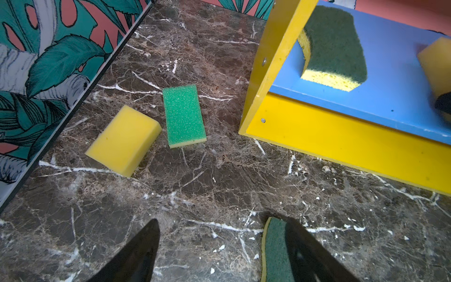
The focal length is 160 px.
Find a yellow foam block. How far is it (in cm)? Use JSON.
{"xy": [119, 148], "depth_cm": 25.7}
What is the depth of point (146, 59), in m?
0.369
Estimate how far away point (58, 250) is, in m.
0.224
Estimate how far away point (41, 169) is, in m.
0.261
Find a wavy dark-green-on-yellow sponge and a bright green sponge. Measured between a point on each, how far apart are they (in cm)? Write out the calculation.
Wavy dark-green-on-yellow sponge: pixel (329, 41), depth ≈ 19.3 cm
Bright green sponge: pixel (185, 127), depth ≈ 29.3 cm
Offset across the image ≈ 21.9 cm
Depth offset = 29.3 − 19.3 = 10.0 cm
Straight-line distance = √(offset across the image² + depth offset²) = √(21.9² + 10.0²) = 24.1 cm
